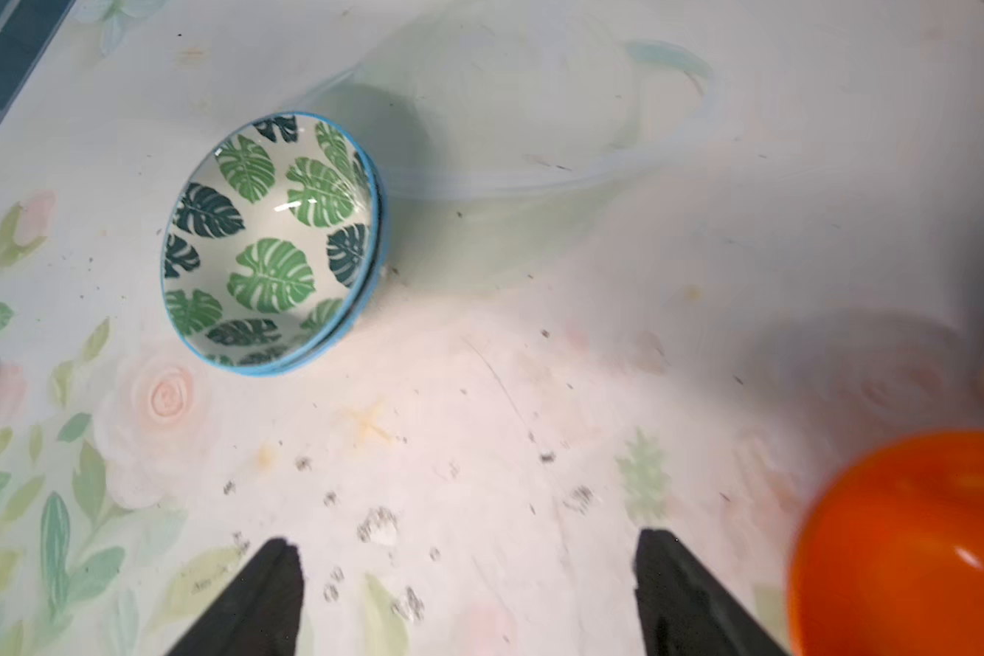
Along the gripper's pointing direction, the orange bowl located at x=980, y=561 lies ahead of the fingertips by 5.6 cm.
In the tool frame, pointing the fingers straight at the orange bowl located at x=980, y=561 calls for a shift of 19.3 cm to the right and 8.4 cm down.
